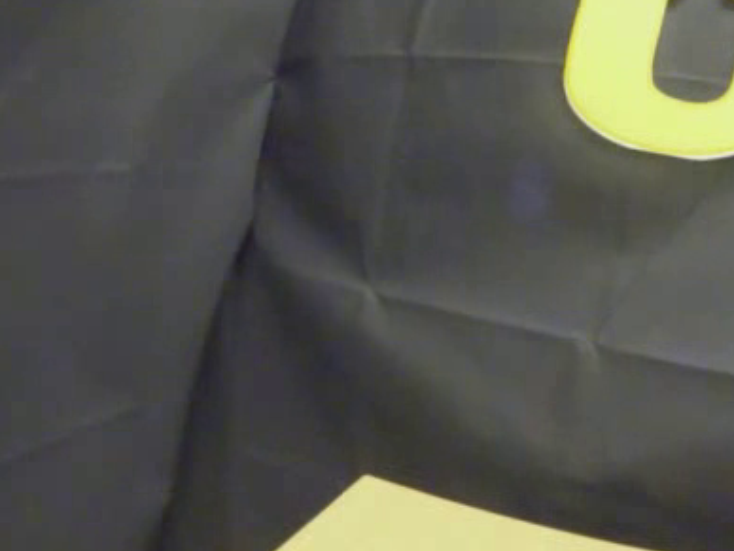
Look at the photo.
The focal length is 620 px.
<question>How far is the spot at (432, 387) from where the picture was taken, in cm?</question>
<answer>Roughly 103.9 cm</answer>
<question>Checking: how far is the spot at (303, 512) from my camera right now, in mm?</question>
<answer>Roughly 1317 mm</answer>
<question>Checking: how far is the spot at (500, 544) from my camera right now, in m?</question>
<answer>Roughly 0.666 m</answer>
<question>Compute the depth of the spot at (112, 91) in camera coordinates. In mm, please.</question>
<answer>Roughly 961 mm</answer>
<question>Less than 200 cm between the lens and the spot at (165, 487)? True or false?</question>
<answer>True</answer>
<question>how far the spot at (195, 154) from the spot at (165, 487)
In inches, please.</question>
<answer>Roughly 32.1 in</answer>
